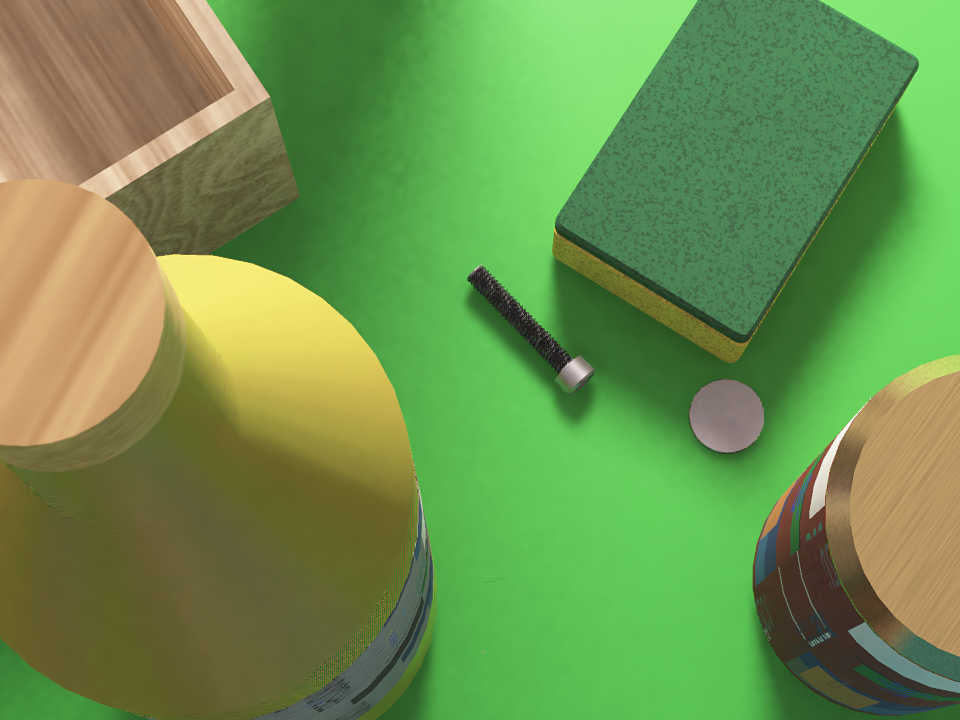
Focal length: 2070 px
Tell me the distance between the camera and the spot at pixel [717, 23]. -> 0.521 metres
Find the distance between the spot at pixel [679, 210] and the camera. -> 0.511 metres
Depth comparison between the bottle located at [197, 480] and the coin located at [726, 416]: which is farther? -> the coin
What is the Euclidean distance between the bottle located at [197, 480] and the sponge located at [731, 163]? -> 0.266 metres
